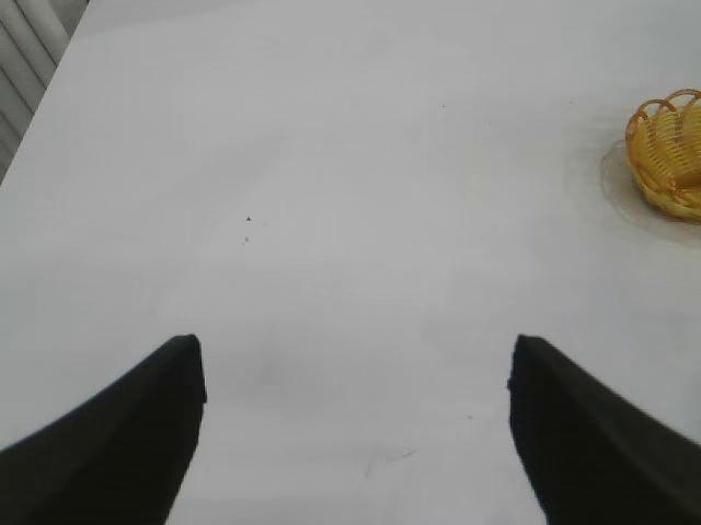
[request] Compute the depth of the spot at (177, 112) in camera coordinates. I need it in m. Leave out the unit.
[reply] 0.534
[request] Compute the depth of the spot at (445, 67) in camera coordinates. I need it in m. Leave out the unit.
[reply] 0.573
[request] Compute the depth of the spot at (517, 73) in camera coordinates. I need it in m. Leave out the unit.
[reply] 0.567
